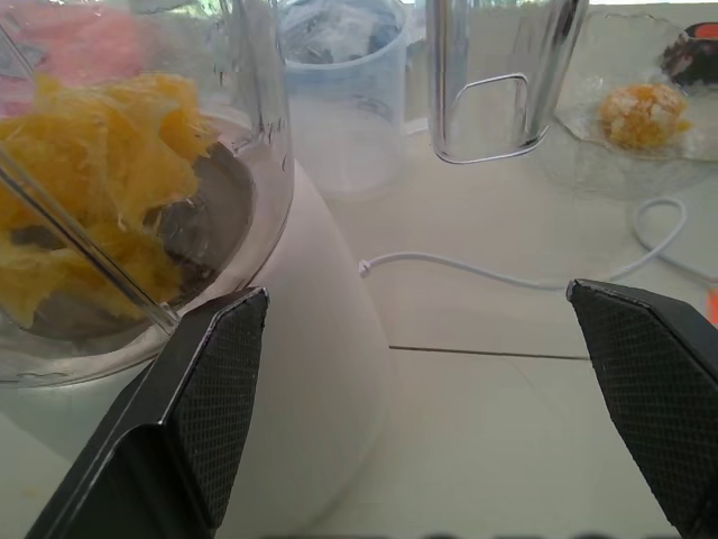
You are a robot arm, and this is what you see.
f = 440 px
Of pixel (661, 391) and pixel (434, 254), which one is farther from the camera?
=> pixel (434, 254)
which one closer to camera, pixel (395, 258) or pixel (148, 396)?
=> pixel (148, 396)
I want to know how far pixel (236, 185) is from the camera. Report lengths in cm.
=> ~12.4 cm
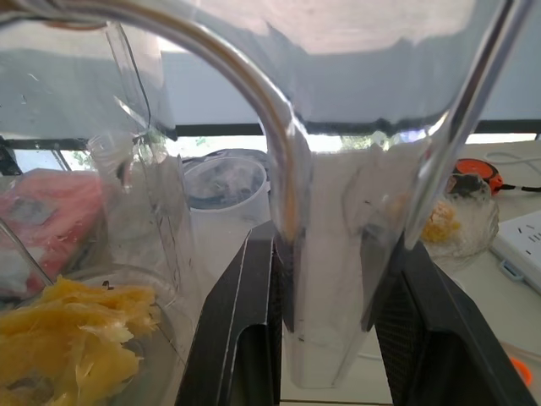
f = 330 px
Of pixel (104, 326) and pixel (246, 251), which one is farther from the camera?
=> pixel (104, 326)
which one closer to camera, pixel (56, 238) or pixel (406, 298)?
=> pixel (406, 298)
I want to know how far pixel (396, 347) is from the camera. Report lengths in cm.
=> ~6.8 cm
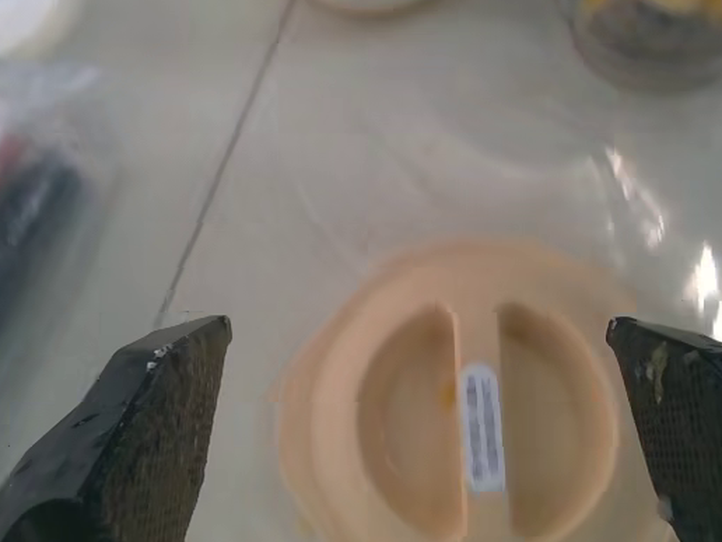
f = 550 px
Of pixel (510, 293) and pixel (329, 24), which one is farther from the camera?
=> pixel (329, 24)
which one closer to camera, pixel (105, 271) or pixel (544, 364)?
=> pixel (544, 364)
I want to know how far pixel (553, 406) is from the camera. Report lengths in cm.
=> ~18.0 cm
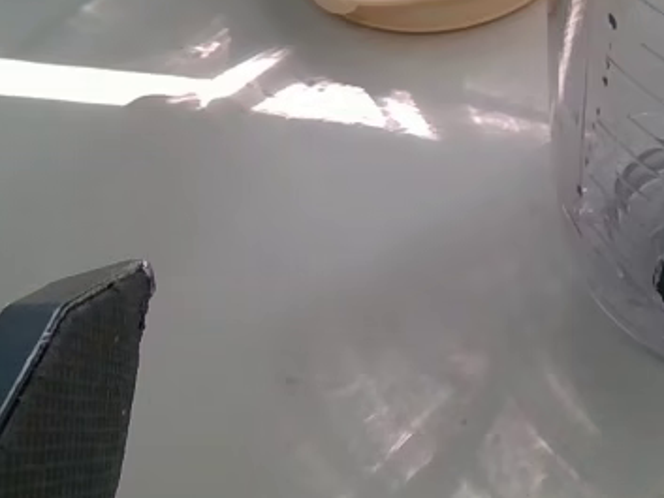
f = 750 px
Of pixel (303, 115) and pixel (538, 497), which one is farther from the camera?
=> pixel (303, 115)
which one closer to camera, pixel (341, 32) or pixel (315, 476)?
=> pixel (315, 476)
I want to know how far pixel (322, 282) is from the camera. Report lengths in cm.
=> ~25.4 cm
